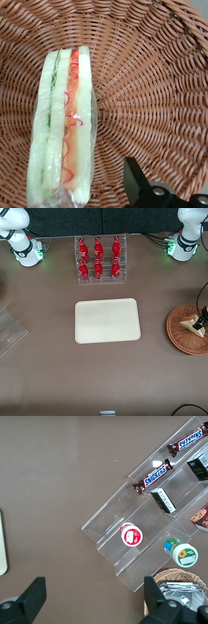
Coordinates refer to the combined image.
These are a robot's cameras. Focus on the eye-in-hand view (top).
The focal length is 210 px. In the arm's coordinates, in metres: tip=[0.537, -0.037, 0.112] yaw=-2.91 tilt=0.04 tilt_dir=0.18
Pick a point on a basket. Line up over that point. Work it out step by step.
Basket: pixel (159, 67)
Going straight down, the gripper lands at: (62, 160)
Offset right in the image ≈ 0.103 m
Offset up in the image ≈ 0.065 m
Image right, in the arm's axes = (cos(yaw), sin(yaw)) = (cos(-2.91), sin(-2.91)) = (-0.973, -0.230)
Image up, in the arm's axes = (-sin(yaw), cos(yaw)) = (0.230, -0.973)
Move = offset right * image right + offset up * image up = 0.103 * (-0.973, -0.230) + 0.065 * (0.230, -0.973) = (-0.085, -0.087) m
Goal = tip + move = (0.537, -0.037) + (-0.085, -0.087) = (0.452, -0.124) m
Length of the move = sqrt((-0.085)^2 + (-0.087)^2) = 0.122 m
Lined up to begin with (within 0.02 m)? 0.122 >= 0.02, so no
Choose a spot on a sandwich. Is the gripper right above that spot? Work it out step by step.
Sandwich: pixel (63, 133)
Going straight down, the gripper lands at: (62, 160)
Offset right in the image ≈ 0.000 m
Offset up in the image ≈ 0.018 m
Image right, in the arm's axes = (cos(yaw), sin(yaw)) = (cos(-2.91), sin(-2.91)) = (-0.973, -0.230)
Image up, in the arm's axes = (-sin(yaw), cos(yaw)) = (0.230, -0.973)
Move = offset right * image right + offset up * image up = 0.000 * (-0.973, -0.230) + 0.018 * (0.230, -0.973) = (0.004, -0.018) m
Goal = tip + move = (0.537, -0.037) + (0.004, -0.018) = (0.541, -0.055) m
Length of the move = sqrt(0.004^2 + (-0.018)^2) = 0.018 m
Lined up (within 0.02 m)? 0.018 < 0.02, so yes
